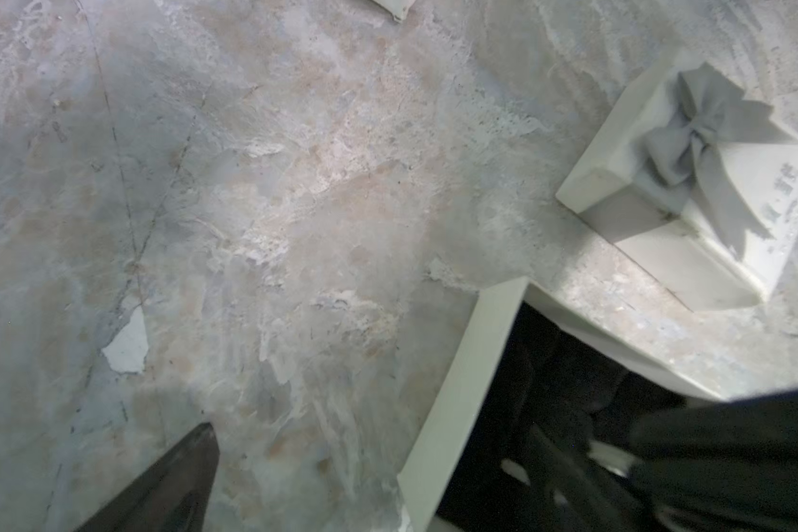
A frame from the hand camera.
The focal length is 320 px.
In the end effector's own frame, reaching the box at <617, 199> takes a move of ninety-five millimetres right, forty-nine millimetres up and fifty-six millimetres forward.
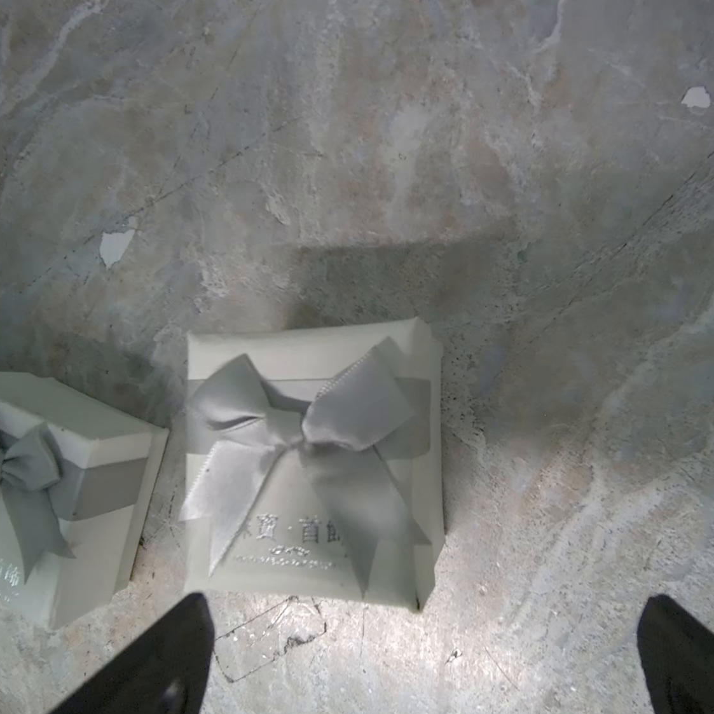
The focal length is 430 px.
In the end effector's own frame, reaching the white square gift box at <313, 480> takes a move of thirty millimetres left, ten millimetres up and thirty-two millimetres forward.
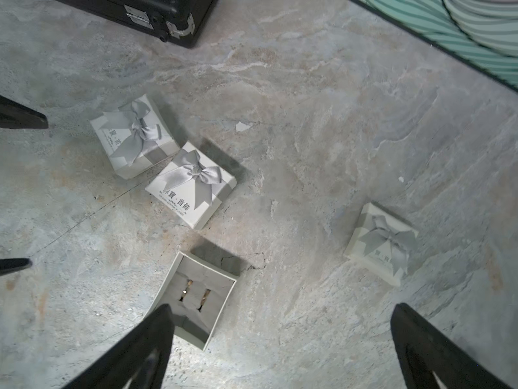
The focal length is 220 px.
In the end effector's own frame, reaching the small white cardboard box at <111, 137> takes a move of two hundred one millimetres left, twenty-seven millimetres up and one hundred ninety-six millimetres forward.
